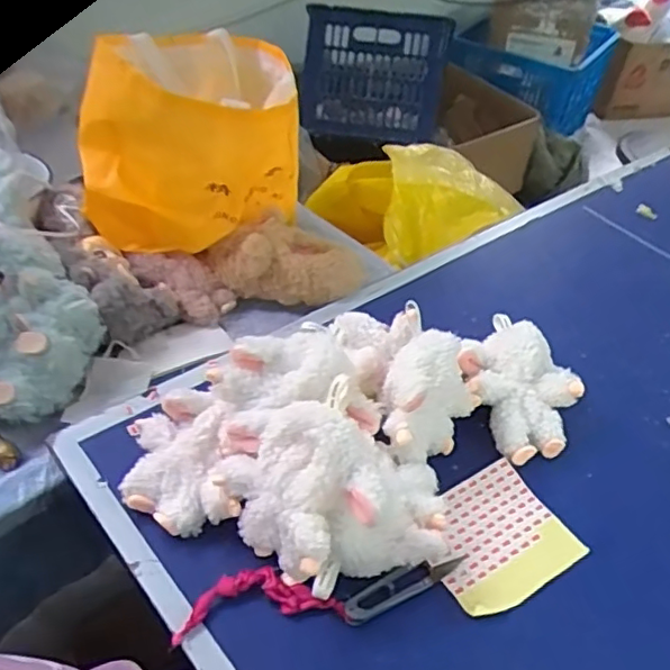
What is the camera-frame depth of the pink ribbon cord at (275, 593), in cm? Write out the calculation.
Opposite edges: (170, 639), (345, 608)
Real span across the view ≈ 12.5 cm
Span in the image = √((345 − 170)² + (639 − 608)²) = 178 px
Focal length ≈ 660 px
Distance = focal length × real span ÷ span in the image = 660 × 12.5 ÷ 178 = 46.3 cm
